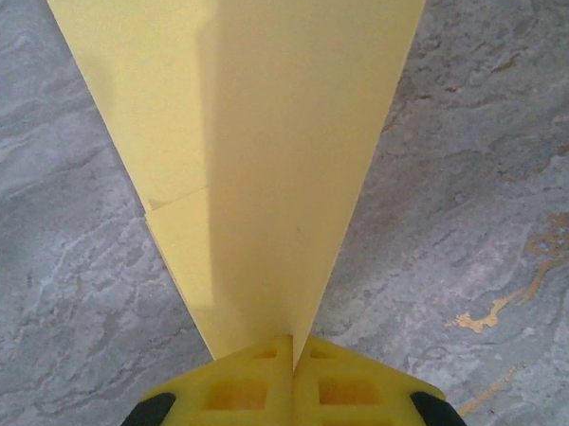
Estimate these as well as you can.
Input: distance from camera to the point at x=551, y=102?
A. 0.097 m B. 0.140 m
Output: A
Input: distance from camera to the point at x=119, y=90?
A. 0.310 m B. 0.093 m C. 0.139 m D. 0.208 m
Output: B
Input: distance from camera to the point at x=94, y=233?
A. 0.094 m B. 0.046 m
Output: A
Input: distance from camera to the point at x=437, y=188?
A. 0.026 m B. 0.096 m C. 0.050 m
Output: B
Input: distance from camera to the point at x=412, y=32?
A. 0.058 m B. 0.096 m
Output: B
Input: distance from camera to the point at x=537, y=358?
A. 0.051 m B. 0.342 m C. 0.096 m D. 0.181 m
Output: C
